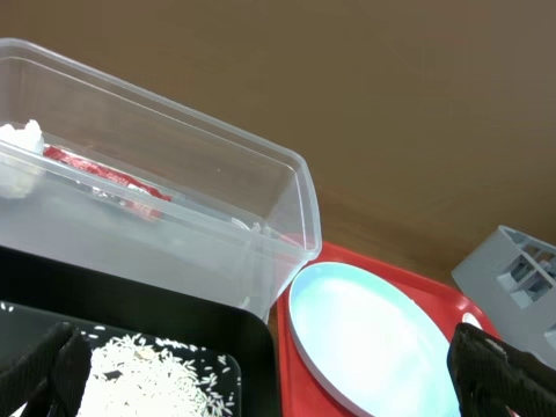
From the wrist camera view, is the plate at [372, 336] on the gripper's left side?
no
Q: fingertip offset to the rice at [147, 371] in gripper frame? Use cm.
My fingers reach the rice at [147, 371] once I move 8 cm left, 14 cm down and 11 cm forward.
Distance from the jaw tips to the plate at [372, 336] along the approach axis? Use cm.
Ignoring sideways offset, the plate at [372, 336] is ahead of the fingertips along the gripper's axis by 21 cm.
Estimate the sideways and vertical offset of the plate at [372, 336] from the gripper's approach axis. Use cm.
In the tool frame, pointing the fingers straight at the plate at [372, 336] calls for a shift of 10 cm right and 21 cm down.
